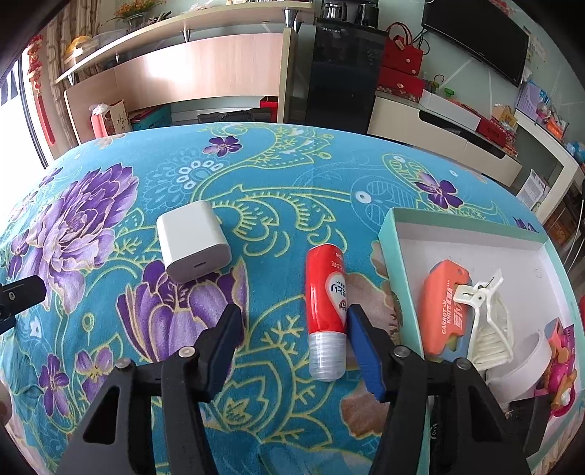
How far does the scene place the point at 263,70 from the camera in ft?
2.991

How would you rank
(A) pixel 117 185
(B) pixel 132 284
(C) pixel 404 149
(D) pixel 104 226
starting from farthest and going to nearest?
(C) pixel 404 149, (A) pixel 117 185, (D) pixel 104 226, (B) pixel 132 284

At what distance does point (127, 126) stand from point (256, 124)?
129.0cm

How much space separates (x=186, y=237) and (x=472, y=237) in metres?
0.234

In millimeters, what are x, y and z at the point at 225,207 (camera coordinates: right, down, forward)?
(-52, -35, 169)

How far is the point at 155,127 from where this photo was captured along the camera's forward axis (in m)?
1.138

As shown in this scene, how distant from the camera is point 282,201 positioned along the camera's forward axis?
0.575 feet

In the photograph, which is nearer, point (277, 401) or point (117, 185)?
point (277, 401)

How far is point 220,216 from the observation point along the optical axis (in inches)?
6.45

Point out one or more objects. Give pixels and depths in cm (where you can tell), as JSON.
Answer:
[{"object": "white clip", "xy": [486, 322]}, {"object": "pink toy", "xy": [563, 365]}, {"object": "orange utility knife", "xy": [444, 300], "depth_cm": 10.7}, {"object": "black cabinet", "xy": [340, 66], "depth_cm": 74.5}, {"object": "teal-rimmed white box", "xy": [457, 225], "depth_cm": 15.1}, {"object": "white tape roll", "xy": [527, 362]}]

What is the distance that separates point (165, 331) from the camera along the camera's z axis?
111mm

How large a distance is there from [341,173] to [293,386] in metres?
0.182

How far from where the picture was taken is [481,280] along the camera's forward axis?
0.140 metres

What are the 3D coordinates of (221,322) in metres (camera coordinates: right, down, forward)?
(-0.031, 0.032, 0.094)

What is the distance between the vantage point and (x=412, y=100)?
37.55 inches

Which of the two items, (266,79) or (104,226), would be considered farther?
(266,79)

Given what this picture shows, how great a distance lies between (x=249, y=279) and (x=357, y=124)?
113.9 cm

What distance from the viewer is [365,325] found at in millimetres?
92
